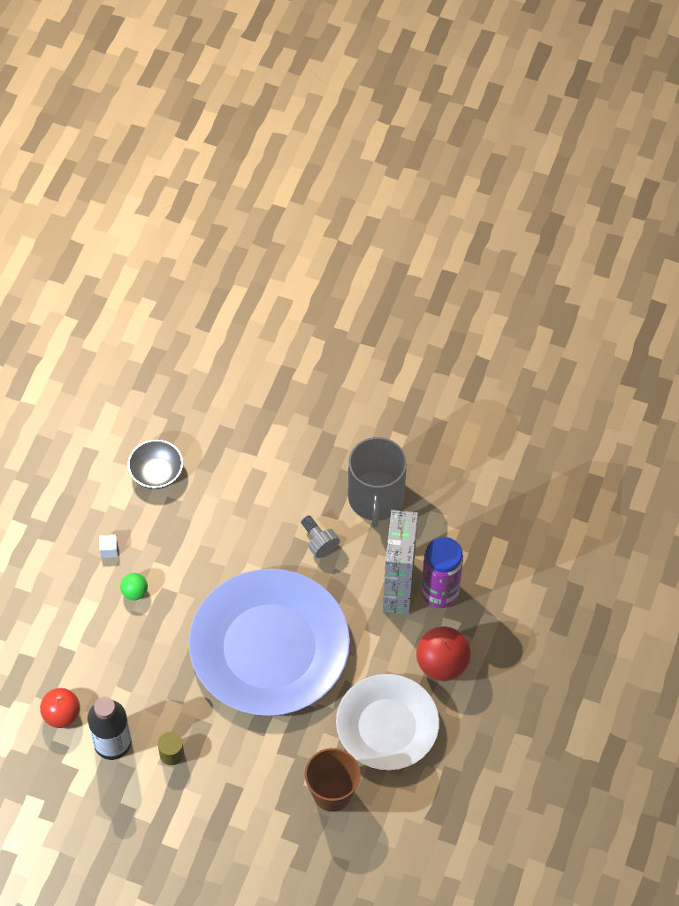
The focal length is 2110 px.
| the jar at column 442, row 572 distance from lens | 10 ft |
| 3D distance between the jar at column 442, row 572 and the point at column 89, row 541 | 2 ft |
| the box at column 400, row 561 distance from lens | 10 ft |
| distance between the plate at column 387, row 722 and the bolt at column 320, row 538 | 1 ft |
